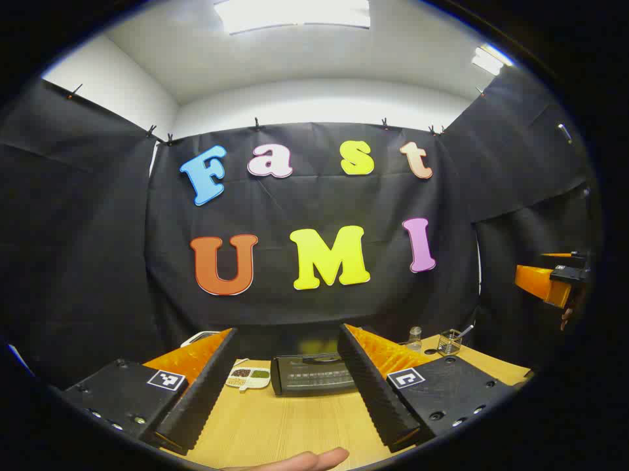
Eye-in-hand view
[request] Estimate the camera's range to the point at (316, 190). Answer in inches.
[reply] About 37.1 inches from the camera.
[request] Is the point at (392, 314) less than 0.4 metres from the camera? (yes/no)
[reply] no
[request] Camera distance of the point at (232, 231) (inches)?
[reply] Somewhere near 33.6 inches.
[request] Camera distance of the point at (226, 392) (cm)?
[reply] The point at (226, 392) sits about 43.0 centimetres away.
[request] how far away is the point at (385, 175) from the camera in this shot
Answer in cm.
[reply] Close to 98.9 centimetres.
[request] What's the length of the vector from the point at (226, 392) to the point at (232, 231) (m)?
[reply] Somewhere around 0.724 metres.
